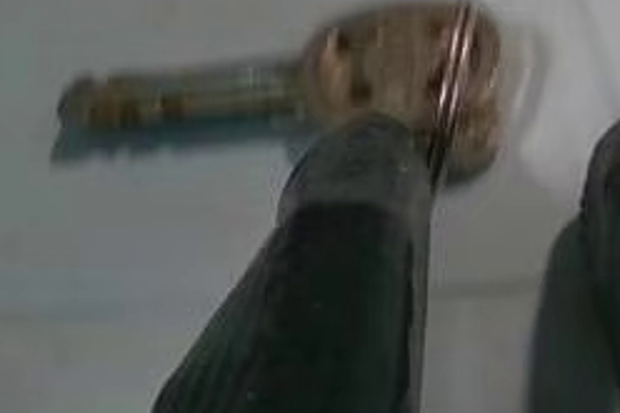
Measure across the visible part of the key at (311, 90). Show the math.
Physical span ~ 5.5 cm
Opposite edges: (66, 90), (498, 90)
Apparent span = 498 - 66 = 432 px
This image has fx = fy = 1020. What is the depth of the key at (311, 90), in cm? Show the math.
Depth = focal length * physical span / apparent span = 1020 * 5.5 / 432 = 13.0 cm
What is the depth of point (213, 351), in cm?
6.9
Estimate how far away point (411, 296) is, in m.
0.080
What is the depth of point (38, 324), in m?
0.112
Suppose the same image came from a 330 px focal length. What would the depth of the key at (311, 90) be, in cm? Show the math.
Depth = focal length * physical span / apparent span = 330 * 5.5 / 432 = 4.2 cm
